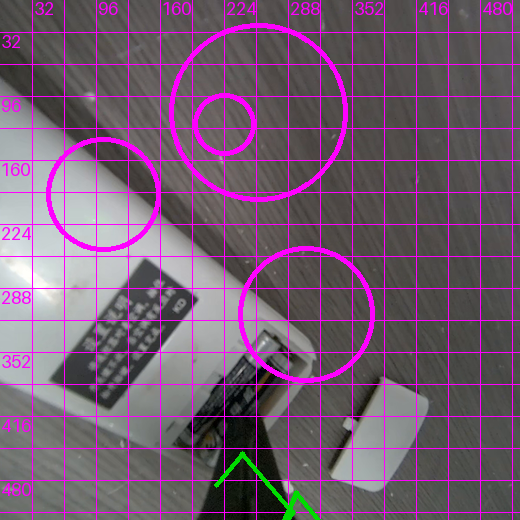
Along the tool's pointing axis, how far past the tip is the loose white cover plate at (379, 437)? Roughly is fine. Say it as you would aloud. Two centimetres
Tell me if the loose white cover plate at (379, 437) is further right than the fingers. Yes
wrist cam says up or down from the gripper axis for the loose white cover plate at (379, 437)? Down
